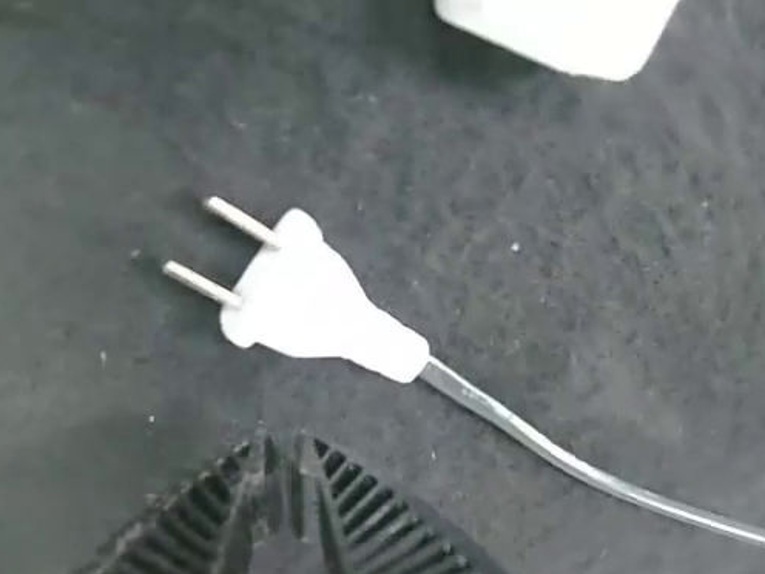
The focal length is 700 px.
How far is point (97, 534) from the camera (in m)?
0.146
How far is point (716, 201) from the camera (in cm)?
14.9
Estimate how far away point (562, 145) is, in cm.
13.2
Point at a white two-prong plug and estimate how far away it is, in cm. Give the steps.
Location: (298, 301)
Endpoints: (252, 345), (343, 259)
Size in the image = sqrt((343 - 252)^2 + (345 - 259)^2) = 125 px
Actual size: about 2.3 cm
Depth = focal length * actual size / size in the image = 700 * 2.3 / 125 = 12.9 cm
